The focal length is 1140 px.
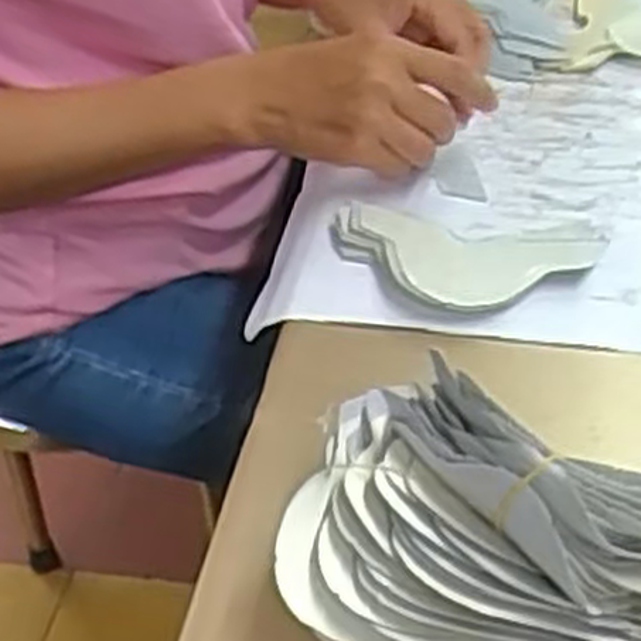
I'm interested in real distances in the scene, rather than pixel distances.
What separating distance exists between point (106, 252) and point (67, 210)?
0.128 ft

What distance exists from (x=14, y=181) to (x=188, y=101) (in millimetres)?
111

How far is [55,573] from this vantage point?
1345 millimetres

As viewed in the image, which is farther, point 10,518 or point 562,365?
point 10,518

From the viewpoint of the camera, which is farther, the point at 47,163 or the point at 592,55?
the point at 592,55

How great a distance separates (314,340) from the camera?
61.5 centimetres

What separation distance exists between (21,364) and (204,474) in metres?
0.150

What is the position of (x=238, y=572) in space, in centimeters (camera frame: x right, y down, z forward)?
(-3.5, 10.8, 48.6)

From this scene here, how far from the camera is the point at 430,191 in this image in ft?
2.314

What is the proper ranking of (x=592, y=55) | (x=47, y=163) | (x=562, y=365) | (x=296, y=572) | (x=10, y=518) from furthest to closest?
(x=10, y=518) > (x=592, y=55) > (x=47, y=163) > (x=562, y=365) > (x=296, y=572)

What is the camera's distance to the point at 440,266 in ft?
2.096

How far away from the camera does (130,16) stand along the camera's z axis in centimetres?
71.8

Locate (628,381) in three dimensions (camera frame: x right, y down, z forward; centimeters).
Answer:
(15.8, 3.1, 57.4)

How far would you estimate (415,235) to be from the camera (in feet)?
2.162

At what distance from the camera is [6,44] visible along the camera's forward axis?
73.3 cm

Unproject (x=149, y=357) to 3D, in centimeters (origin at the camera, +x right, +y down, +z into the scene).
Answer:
(-11.7, 2.6, 79.4)

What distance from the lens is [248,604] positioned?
47.5cm

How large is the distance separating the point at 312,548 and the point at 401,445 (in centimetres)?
6.3

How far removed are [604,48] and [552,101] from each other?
2.44 inches

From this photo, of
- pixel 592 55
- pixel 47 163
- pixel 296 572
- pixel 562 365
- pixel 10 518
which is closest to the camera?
pixel 296 572

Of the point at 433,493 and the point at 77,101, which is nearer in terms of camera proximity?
the point at 433,493

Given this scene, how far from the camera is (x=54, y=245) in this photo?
0.796m

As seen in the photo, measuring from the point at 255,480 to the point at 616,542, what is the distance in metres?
0.177
